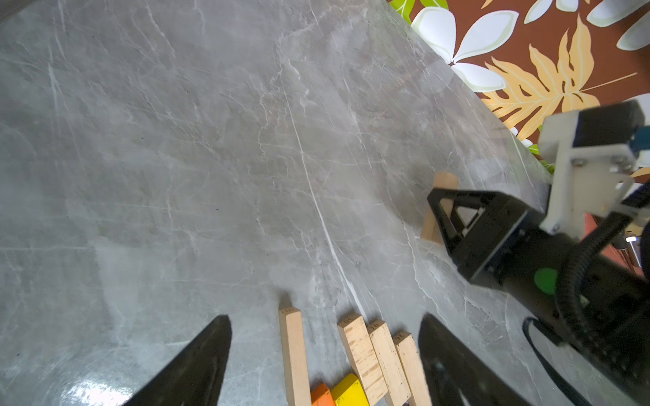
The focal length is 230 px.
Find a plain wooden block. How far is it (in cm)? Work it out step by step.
Pixel: (353, 332)
Edge pixels: (350, 364), (375, 355)
Apparent size = √((375 − 350)² + (364 − 355)²) = 27 px
Real size ≈ 2.8 cm
Depth = focal length × real size ÷ apparent size = 230 × 2.8 ÷ 27 = 23.9 cm
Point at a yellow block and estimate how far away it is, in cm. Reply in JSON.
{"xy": [353, 392], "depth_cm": 21.7}
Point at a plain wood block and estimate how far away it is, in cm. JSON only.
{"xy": [294, 354], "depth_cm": 19.5}
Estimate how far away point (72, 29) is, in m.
0.20
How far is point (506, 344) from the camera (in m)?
0.34
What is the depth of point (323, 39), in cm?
32.0
